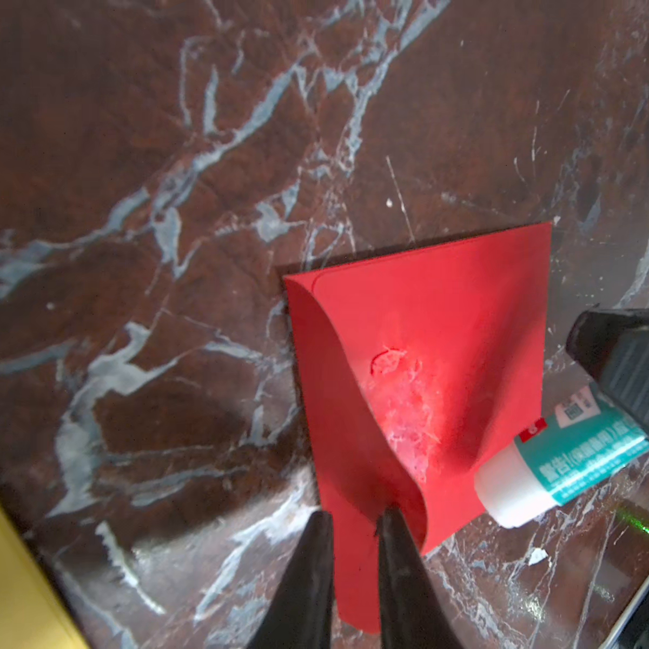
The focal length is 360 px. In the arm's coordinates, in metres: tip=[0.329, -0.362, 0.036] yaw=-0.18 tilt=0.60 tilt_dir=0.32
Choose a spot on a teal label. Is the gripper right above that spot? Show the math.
Teal label: at (565, 465)
Spot straight below the gripper: (336, 502)
Gap right in the picture ≈ 0.063 m
Gap up in the picture ≈ 0.006 m
Picture right, in the arm's axes = (cos(yaw), sin(yaw)) = (cos(-0.18), sin(-0.18)) = (0.984, -0.179)
Picture up, in the arm's axes = (-sin(yaw), cos(yaw)) = (0.179, 0.984)
Move = gap right × picture right + gap up × picture up = 0.063 × (0.984, -0.179) + 0.006 × (0.179, 0.984) = (0.063, -0.005) m
Target = tip + move = (0.329, -0.362) + (0.063, -0.005) = (0.392, -0.367) m
Length of the move = √(0.063² + (-0.005)²) = 0.063 m
Lined up (within 0.02 m)? 0.063 ≥ 0.02, so no
